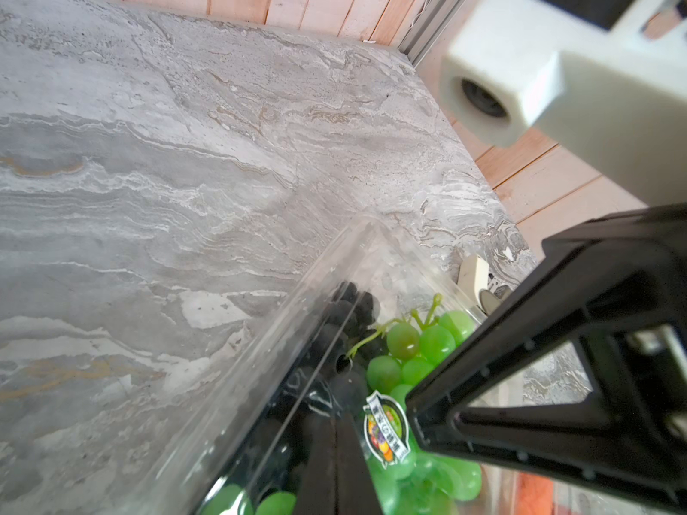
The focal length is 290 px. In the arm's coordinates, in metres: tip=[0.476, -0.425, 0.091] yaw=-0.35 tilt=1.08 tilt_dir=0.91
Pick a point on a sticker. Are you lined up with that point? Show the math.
Sticker: pixel (387, 429)
Where the gripper would land if lowered vertically: (305, 429)
Gap right in the picture ~ 0.026 m
Gap up in the picture ~ 0.000 m
Picture right, in the arm's axes = (cos(yaw), sin(yaw)) = (cos(-0.35), sin(-0.35)) = (0.939, -0.343)
Picture up, in the arm's axes = (-sin(yaw), cos(yaw)) = (0.343, 0.939)
Move = gap right * picture right + gap up * picture up = 0.026 * (0.939, -0.343) + 0.000 * (0.343, 0.939) = (0.024, -0.009) m
Target = tip + move = (0.476, -0.425) + (0.024, -0.009) = (0.500, -0.434) m
Length of the move = sqrt(0.024**2 + (-0.009)**2) = 0.026 m
Lined up (within 0.02 m)? 0.026 >= 0.02, so no
